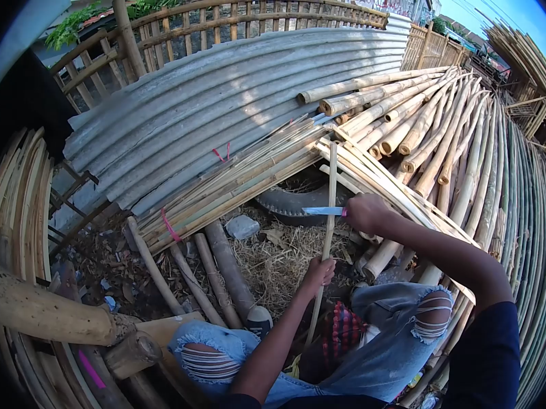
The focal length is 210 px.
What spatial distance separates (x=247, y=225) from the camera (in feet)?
3.089

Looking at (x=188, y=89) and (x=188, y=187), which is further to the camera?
(x=188, y=187)

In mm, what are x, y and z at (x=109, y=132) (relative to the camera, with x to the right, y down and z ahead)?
(-631, -272, 586)

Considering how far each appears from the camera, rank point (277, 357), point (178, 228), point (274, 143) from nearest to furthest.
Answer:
point (277, 357) < point (178, 228) < point (274, 143)

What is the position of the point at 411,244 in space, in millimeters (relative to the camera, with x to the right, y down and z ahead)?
(254, 76, 322)

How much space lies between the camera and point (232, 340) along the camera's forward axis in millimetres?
346

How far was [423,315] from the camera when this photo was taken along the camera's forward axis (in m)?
0.297

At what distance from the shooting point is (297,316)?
413 millimetres

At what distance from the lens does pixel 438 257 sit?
276 millimetres

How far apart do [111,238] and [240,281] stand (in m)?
0.822

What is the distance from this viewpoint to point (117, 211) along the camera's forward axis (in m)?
1.014

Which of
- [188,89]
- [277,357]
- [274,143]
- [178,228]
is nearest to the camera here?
[277,357]

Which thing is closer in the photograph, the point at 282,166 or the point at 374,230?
the point at 374,230

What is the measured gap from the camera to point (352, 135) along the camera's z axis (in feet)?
2.732

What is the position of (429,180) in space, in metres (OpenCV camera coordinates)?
(0.756, -0.115, 0.800)

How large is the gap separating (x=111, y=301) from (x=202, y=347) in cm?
87.5

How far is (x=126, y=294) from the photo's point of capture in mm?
783

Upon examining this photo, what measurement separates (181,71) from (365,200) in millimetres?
772

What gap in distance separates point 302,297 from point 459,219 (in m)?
0.910

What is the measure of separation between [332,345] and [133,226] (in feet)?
3.030

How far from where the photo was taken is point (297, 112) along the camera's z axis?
1105mm

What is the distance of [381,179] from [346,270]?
430 millimetres

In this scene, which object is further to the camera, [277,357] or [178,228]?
[178,228]
